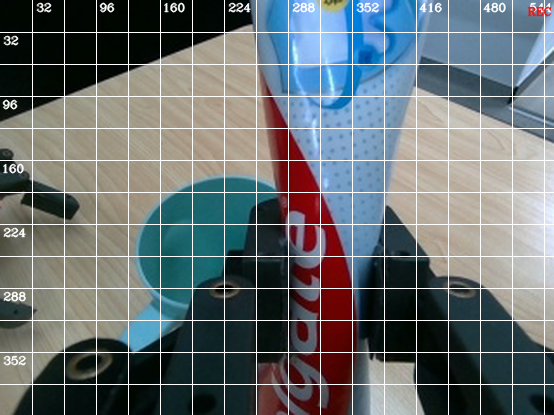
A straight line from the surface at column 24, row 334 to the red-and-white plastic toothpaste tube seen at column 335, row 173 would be 29.3 cm long.
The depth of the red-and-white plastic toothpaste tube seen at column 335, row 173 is 7.0 cm.
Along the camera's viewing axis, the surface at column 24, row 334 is 27.0 cm out.
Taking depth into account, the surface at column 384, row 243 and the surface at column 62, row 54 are 80.7 cm apart.
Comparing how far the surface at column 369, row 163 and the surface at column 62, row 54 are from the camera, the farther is the surface at column 62, row 54.
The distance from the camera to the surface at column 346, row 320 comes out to 8.1 cm.
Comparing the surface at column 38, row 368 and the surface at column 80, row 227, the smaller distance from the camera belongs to the surface at column 38, row 368.
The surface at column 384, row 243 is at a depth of 8.0 cm.
